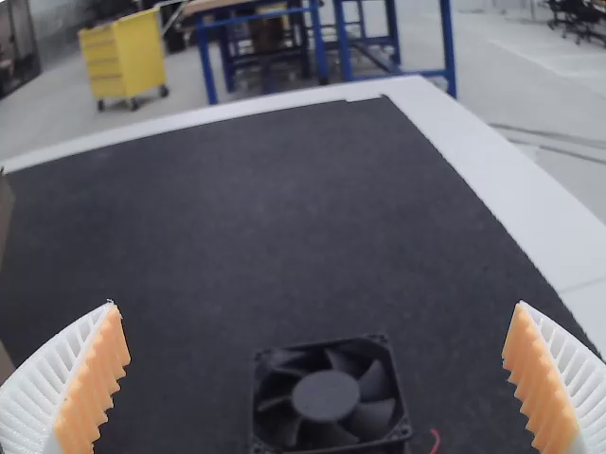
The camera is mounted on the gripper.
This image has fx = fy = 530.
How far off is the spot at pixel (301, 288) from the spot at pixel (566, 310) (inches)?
9 in
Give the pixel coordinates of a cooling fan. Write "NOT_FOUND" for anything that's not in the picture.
(327, 398)
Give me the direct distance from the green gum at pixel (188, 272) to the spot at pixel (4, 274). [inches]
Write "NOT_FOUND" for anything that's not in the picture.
NOT_FOUND
